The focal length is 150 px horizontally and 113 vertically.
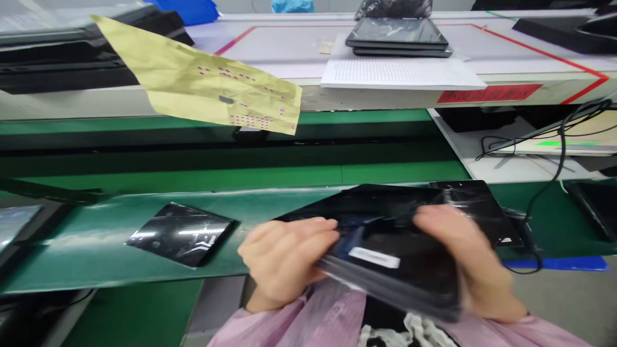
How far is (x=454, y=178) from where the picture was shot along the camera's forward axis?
0.51m

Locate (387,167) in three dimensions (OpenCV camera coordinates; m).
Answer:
(0.356, -0.034, 0.640)

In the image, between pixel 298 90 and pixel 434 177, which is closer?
pixel 298 90

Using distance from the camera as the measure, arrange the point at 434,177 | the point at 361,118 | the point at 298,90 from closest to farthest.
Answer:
the point at 298,90 → the point at 434,177 → the point at 361,118

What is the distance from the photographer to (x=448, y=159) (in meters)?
0.61

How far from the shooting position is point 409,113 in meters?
0.74

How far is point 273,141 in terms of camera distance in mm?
833

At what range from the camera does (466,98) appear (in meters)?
0.18

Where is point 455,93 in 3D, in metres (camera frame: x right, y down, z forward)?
(0.214, -0.158, 0.181)

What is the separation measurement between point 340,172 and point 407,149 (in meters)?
0.38

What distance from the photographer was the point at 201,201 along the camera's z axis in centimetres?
69.5

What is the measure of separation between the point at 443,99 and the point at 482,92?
57 mm

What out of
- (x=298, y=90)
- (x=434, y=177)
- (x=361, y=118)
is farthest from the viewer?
(x=361, y=118)

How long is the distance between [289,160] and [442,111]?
0.87m

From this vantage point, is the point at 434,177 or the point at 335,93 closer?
the point at 335,93

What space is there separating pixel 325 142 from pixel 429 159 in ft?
1.73

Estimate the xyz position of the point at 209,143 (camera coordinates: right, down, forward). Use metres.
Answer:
(-0.489, -0.200, 0.951)

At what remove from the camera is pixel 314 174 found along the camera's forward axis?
27.63 inches

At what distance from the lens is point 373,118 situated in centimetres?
73.1

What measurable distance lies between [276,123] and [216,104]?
81 mm

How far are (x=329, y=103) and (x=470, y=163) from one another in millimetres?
724

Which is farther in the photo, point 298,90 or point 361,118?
point 361,118

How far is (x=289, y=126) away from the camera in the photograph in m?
0.29
